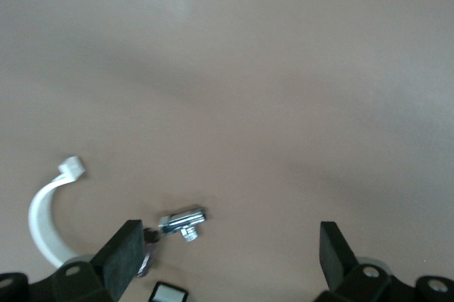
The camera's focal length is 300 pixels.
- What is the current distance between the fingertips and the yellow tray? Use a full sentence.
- I don't see a yellow tray.
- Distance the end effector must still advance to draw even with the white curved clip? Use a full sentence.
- Measured along the approach axis, the fingertips are short of the white curved clip by 244 mm.
